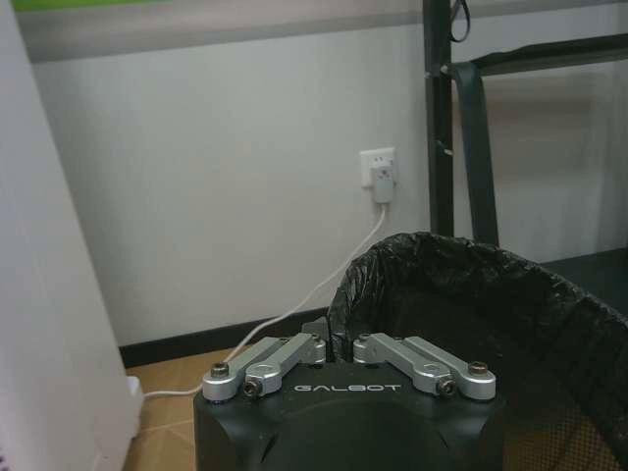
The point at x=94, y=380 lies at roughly 54.6 cm from the camera.
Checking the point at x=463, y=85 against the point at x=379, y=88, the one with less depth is the point at x=463, y=85.
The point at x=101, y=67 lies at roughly 74.9 cm from the camera.
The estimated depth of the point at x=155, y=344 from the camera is 93.6 cm.
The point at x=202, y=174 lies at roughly 84.3 cm from the camera.
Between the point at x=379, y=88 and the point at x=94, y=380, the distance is 77.0 cm.
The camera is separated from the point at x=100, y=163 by 79.9 cm.
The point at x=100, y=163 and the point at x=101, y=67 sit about 18.8 cm from each other.
